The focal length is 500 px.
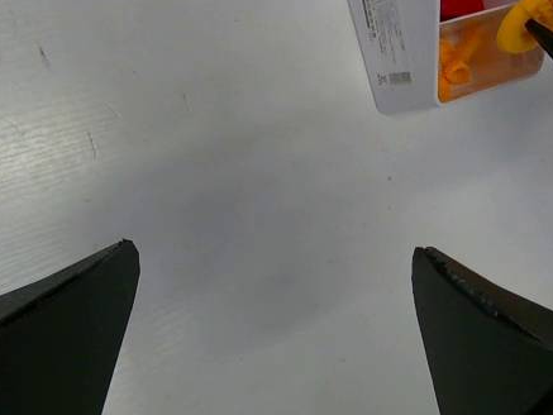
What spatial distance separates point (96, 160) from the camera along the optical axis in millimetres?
310

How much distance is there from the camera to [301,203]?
357mm

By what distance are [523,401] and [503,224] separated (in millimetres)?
375

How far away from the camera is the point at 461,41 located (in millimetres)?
342

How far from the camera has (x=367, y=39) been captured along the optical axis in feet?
1.149

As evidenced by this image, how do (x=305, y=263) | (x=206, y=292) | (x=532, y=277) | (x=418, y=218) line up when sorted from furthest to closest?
(x=532, y=277), (x=418, y=218), (x=305, y=263), (x=206, y=292)

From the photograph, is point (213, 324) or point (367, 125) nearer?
point (213, 324)

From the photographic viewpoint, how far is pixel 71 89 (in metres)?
0.302

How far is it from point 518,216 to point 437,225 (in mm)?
86

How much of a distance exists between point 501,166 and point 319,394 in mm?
240

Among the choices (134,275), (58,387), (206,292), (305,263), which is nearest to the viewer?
(58,387)

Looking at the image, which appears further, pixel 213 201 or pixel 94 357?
pixel 213 201

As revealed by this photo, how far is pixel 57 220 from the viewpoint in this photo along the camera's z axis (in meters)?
0.305

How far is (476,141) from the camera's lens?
1.325 feet

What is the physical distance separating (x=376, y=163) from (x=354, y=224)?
0.049 meters

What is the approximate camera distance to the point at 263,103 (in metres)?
0.342

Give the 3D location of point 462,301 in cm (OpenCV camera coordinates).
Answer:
(4.1, 2.1, 10.7)

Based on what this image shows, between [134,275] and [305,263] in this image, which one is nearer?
[134,275]

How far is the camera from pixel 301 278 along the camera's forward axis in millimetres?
361

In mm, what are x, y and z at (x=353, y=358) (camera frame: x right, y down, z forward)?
(59, 116, 380)

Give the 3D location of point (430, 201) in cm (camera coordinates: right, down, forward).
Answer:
(12.4, -0.5, 39.3)

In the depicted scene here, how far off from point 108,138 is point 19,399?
242 millimetres

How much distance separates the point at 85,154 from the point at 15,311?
23.2cm
